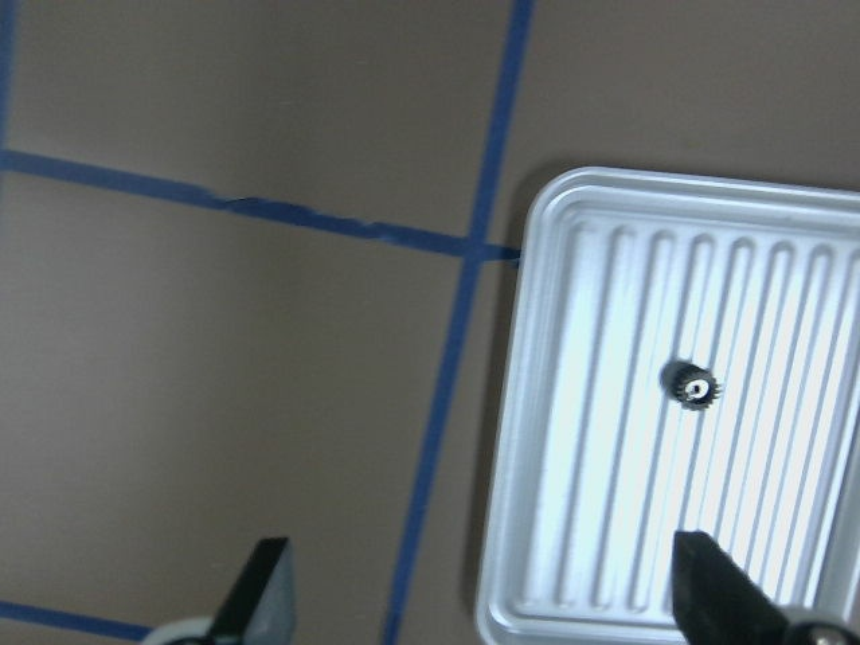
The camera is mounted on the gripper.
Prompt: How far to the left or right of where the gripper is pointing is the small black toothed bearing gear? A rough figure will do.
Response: 12 cm to the right

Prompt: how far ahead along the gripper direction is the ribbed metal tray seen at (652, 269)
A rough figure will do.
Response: 16 cm

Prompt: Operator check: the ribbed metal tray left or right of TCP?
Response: right

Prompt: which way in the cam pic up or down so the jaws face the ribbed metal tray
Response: up

